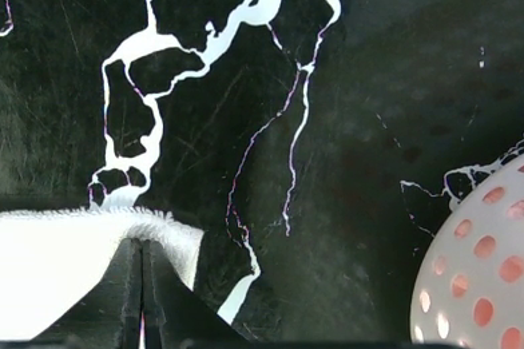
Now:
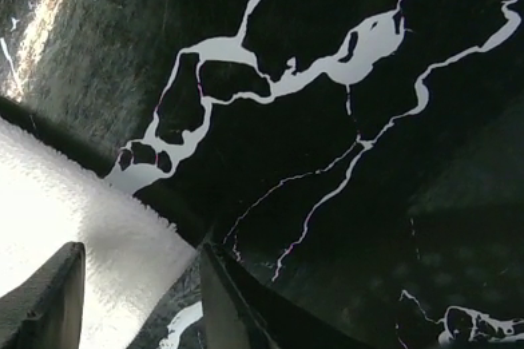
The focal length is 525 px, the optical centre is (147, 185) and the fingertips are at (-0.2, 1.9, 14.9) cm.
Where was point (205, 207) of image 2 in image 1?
[195, 200]
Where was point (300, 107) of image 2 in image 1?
[235, 63]
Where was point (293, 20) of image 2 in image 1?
out of view
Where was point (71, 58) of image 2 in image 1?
out of view
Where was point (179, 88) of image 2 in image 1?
[118, 100]
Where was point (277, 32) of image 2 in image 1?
[184, 5]
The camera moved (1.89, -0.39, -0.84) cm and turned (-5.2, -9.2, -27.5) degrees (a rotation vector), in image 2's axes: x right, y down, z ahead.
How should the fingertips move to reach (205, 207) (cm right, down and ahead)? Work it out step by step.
Match in image 1: (195, 200)
Lens distortion: small
With the camera's turn undone = (195, 200) rotated by (5.2, 9.2, 27.5) degrees = (277, 195)
Shift in x = 277 − 205 = 72 px
Pixels from centre = 277 − 147 = 130 px
Depth = (focal length × move right − pixels from centre × move ahead) ÷ shift = (525 × 1.89 − 130 × (-0.84)) ÷ 72 = (992.25 − (-109.2)) ÷ 72 = 1101.45 ÷ 72 = 15.3 cm
Right of the camera = (x − centre x) × depth ÷ focal length = (205 − 147) × 15.3 ÷ 525 = 1.7 cm
Down from the camera = (y − centre y) × depth ÷ focal length = (207 − 185) × 15.3 ÷ 525 = 0.6 cm
From the fingertips = (right, down, depth) − fingertips = (1.7, 0.6, 15.3) − (-0.2, 1.9, 14.9) = (1.9, -1.3, 0.4) cm
Between the fingers? maybe
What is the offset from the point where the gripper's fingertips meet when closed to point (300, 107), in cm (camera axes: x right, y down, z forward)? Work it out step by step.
Match in image 1: (235, 63)
Lens distortion: small
With the camera's turn undone = (235, 63) rotated by (5.2, 9.2, 27.5) degrees = (387, 86)
Shift in x = 387 − 300 = 87 px
Pixels from centre = 387 − 147 = 240 px
Depth = (focal length × move right − pixels from centre × move ahead) ÷ shift = (525 × 1.89 − 240 × (-0.84)) ÷ 87 = (992.25 − (-201.6)) ÷ 87 = 1193.85 ÷ 87 = 13.7 cm
Right of the camera = (x − centre x) × depth ÷ focal length = (300 − 147) × 13.7 ÷ 525 = 4.0 cm
Down from the camera = (y − centre y) × depth ÷ focal length = (107 − 185) × 13.7 ÷ 525 = -2.0 cm
From the fingertips = (right, down, depth) − fingertips = (4.0, -2.0, 13.7) − (-0.2, 1.9, 14.9) = (4.2, -3.9, -1.2) cm
Between the fingers? no
